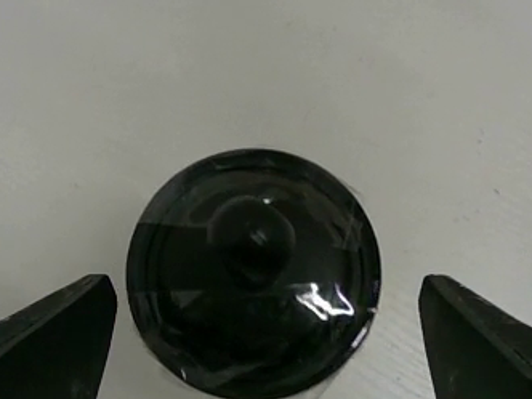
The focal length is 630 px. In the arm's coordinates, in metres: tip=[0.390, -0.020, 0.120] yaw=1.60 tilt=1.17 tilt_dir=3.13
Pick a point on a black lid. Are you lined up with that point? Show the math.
Black lid: pixel (255, 263)
Spot straight below the gripper: (264, 289)
Error right in the picture ~ -0.004 m
Error up in the picture ~ 0.000 m
Picture right, in the arm's axes = (cos(yaw), sin(yaw)) = (cos(1.60), sin(1.60)) = (-0.029, 1.000)
Picture up, in the arm's axes = (-sin(yaw), cos(yaw)) = (-1.000, -0.029)
Move = error right * picture right + error up * picture up = -0.004 * (-0.029, 1.000) + 0.000 * (-1.000, -0.029) = (0.000, -0.004) m
Goal = tip + move = (0.390, -0.020) + (0.000, -0.004) = (0.390, -0.024) m
Distance to move = sqrt(0.000**2 + (-0.004)**2) = 0.004 m
Lined up (within 0.02 m)? 0.004 < 0.02, so yes
